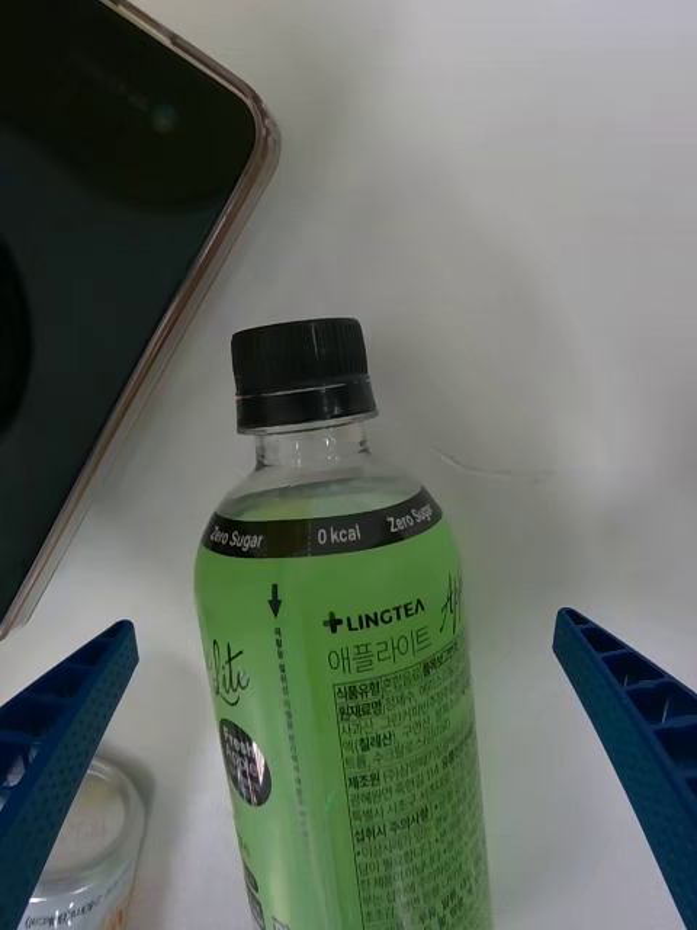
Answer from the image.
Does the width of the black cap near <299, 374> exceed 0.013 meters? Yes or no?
Yes

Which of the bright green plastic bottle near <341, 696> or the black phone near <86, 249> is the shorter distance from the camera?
The bright green plastic bottle

